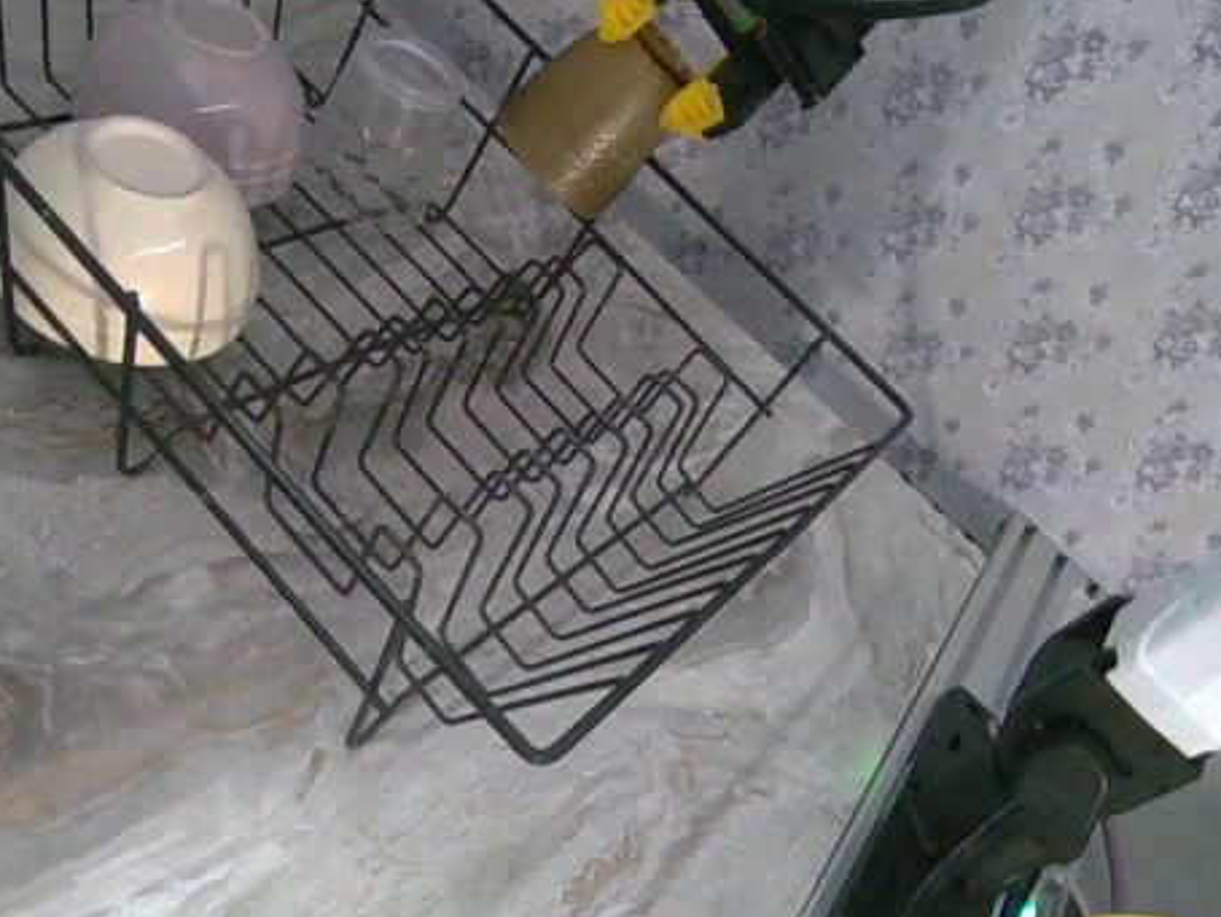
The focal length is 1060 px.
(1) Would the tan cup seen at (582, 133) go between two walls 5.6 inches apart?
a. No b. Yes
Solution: b.
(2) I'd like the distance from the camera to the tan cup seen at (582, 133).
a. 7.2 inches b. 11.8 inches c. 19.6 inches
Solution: c.
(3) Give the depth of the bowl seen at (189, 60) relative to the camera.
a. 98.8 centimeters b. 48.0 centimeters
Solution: b.
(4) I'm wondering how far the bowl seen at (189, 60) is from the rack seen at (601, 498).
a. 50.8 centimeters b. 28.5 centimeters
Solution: b.
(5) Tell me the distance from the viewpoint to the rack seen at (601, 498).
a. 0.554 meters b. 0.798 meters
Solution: a.
